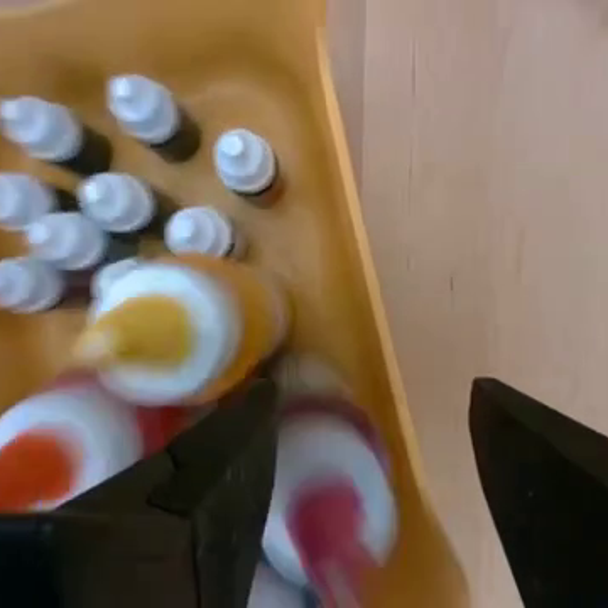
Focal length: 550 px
If I push the yellow-capped bottle at (188, 318) from its left side, will it move toward the centre or away from the centre of the photo? Answer in JSON.
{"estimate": "toward the centre"}
Want the yellow-capped bottle at (188, 318) closer to the image centre? Push it from which side, right or left? Answer in JSON.
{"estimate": "left"}
